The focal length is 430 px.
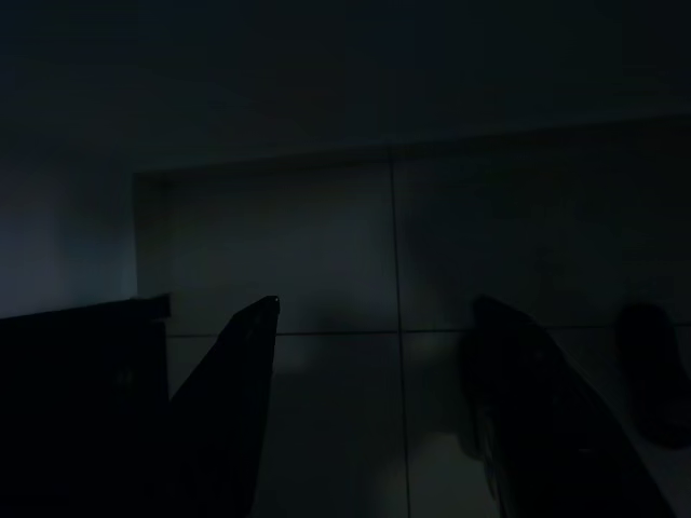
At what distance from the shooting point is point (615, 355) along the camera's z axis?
611 mm

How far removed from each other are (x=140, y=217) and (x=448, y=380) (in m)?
0.560

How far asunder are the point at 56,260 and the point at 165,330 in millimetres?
279

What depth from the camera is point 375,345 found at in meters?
0.673

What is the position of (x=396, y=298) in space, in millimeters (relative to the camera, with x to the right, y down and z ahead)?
(78, 59, 666)

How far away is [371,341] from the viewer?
67.5 cm

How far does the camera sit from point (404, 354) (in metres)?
0.664

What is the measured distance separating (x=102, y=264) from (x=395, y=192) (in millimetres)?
431

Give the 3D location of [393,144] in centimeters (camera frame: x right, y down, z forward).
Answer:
(6.4, -15.7, 58.8)

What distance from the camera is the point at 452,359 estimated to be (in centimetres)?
64.9

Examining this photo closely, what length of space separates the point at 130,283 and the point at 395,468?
49.2 cm

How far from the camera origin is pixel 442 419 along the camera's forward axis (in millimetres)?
652

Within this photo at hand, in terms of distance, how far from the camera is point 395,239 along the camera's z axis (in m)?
0.667

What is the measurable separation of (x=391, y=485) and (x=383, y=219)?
16.21 inches

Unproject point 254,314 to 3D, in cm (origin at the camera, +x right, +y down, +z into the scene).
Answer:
(-2.0, 1.2, 9.3)

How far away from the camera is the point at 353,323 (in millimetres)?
681

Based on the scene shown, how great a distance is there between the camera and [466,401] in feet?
2.117

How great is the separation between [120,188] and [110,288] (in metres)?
0.144
